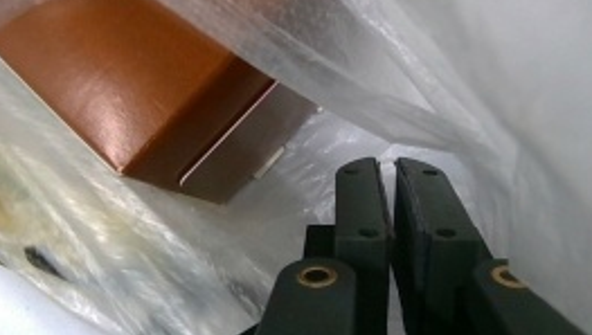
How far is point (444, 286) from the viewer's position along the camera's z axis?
0.076m

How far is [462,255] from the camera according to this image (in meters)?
0.074

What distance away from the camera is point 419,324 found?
7.8 cm

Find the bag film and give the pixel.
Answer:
[498, 48]

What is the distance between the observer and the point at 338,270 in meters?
0.072
